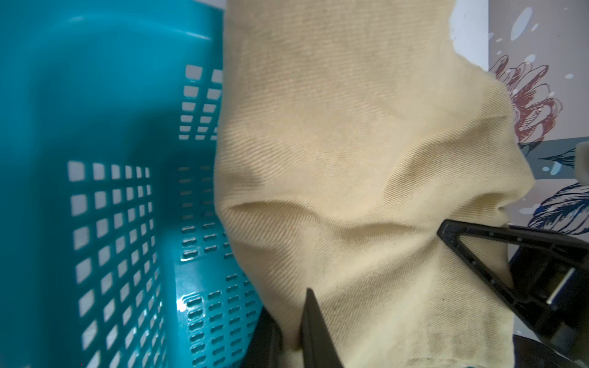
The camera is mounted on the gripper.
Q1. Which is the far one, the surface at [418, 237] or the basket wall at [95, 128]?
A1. the surface at [418, 237]

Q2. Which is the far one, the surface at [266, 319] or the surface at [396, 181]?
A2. the surface at [396, 181]

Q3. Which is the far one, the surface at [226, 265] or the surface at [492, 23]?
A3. the surface at [492, 23]

